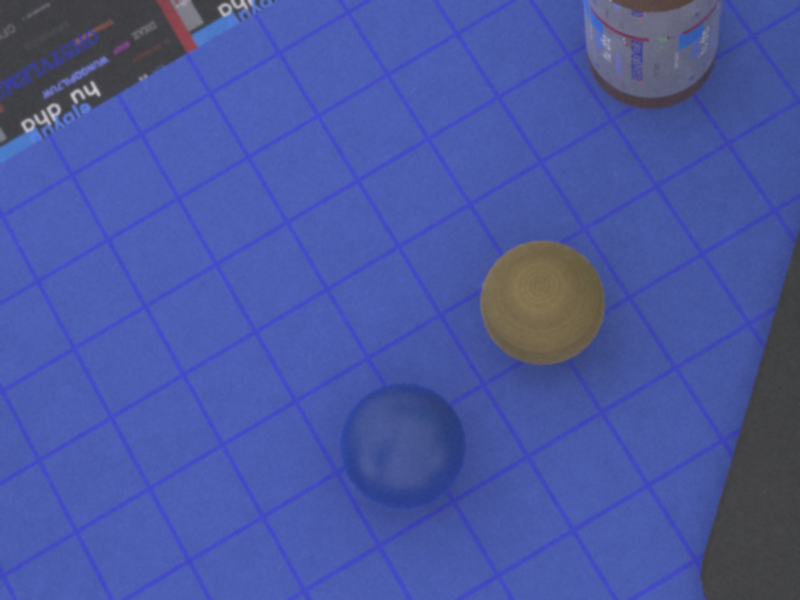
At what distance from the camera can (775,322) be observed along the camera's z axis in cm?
84.8

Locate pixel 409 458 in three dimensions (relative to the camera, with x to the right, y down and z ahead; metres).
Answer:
(0.004, 0.069, 0.807)

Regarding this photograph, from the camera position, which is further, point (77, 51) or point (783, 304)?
point (77, 51)

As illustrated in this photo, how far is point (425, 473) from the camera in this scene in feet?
2.657

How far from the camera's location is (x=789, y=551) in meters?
0.819

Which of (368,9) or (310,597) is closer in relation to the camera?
(310,597)

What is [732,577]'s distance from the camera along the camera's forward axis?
0.819 metres

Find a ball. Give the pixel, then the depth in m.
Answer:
(403,446), 0.806 m

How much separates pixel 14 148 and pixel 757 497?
1.045 meters

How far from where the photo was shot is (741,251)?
34.20 inches

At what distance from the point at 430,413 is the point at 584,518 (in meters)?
0.092

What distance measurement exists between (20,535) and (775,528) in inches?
13.79

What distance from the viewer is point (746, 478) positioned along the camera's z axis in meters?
0.830

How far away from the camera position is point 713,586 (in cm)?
81.9

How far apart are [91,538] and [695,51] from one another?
0.360m

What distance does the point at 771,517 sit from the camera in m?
0.824

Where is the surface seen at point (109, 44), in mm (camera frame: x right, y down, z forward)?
(-271, -238, 1724)

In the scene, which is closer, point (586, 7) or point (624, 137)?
point (586, 7)
